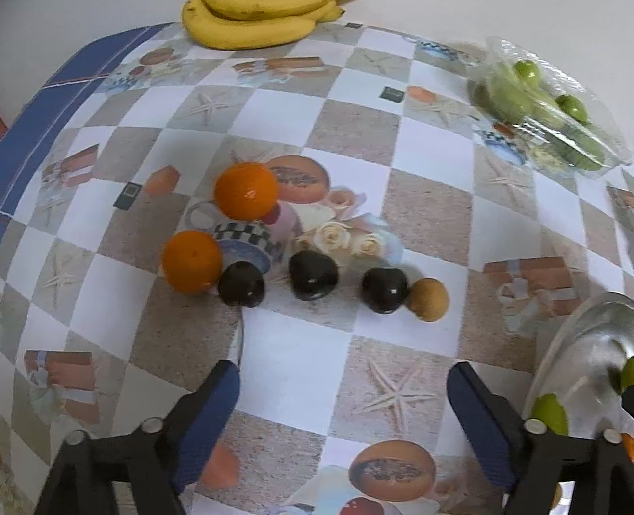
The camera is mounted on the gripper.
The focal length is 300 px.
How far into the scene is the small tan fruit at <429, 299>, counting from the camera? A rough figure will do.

16 cm

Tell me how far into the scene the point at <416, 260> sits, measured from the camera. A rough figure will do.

19 cm

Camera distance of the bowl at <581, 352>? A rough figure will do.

16 cm

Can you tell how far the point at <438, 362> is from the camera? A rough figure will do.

16 cm

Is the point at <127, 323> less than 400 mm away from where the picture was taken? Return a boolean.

true

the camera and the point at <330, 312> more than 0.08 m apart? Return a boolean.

true

